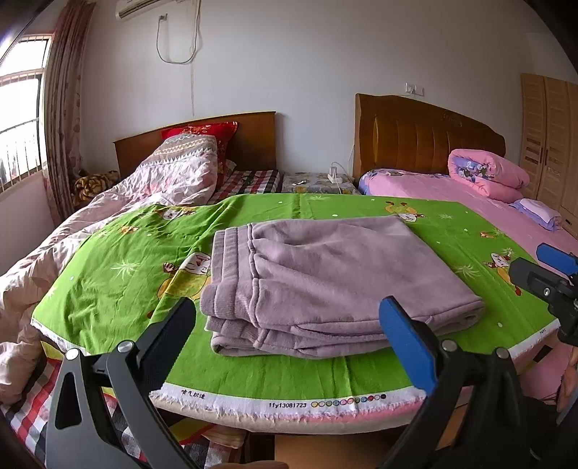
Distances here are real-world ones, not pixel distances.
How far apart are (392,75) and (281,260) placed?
1886 millimetres

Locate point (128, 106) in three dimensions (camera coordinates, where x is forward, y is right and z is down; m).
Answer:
(1.338, -1.408, -1.168)

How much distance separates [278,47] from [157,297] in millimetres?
1787

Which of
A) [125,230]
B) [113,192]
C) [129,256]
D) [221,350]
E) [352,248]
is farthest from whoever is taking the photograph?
[113,192]

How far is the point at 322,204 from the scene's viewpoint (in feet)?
1.91

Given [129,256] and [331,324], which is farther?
[129,256]

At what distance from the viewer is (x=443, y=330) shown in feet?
0.65

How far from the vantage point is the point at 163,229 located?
17.59 inches

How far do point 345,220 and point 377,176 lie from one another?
110.6 cm

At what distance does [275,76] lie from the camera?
4.407ft

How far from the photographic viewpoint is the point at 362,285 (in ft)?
0.73

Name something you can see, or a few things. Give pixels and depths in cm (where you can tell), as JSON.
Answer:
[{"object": "pinkish quilt", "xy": [151, 188], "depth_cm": 116.1}, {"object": "pink bed", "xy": [451, 191], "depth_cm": 109.6}, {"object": "mauve pants", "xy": [325, 281], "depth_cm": 22.8}, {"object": "wardrobe", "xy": [549, 137]}, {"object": "rolled pink duvet", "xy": [487, 173]}, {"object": "green cartoon-print sheet", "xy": [119, 274], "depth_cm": 30.8}]

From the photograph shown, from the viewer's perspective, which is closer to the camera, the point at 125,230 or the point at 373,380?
the point at 373,380

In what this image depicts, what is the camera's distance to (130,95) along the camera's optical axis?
128.8cm

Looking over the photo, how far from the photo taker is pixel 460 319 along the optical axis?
19.7cm

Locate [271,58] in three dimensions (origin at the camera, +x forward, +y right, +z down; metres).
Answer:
(1.264, -0.121, -1.341)

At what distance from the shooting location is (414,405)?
0.14 meters

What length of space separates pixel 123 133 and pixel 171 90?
2.005 feet
